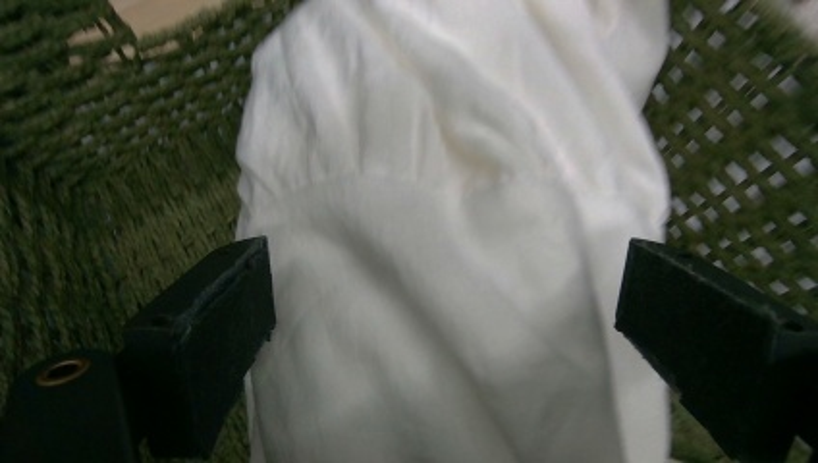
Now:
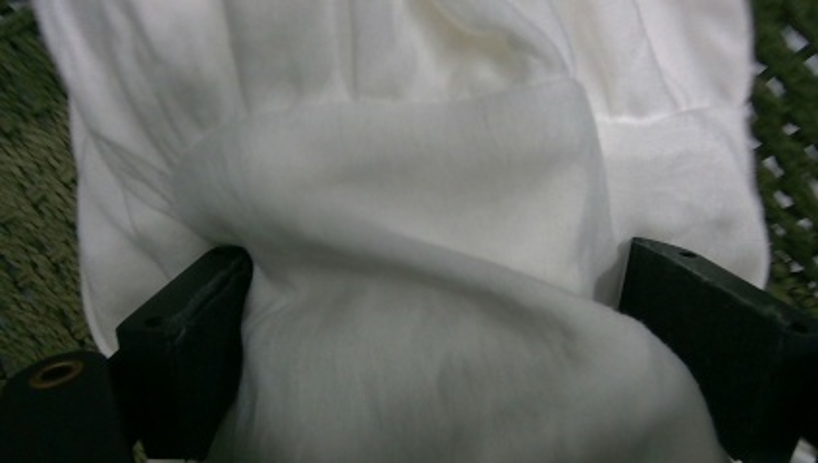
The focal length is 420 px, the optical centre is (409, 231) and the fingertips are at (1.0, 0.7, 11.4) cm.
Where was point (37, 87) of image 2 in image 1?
[218, 157]
